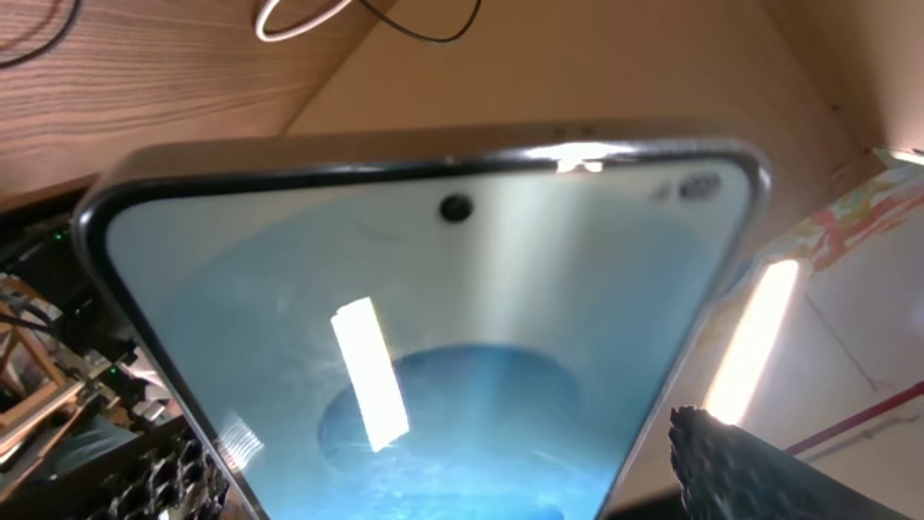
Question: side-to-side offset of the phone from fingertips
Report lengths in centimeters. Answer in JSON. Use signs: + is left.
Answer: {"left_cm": 0.7}

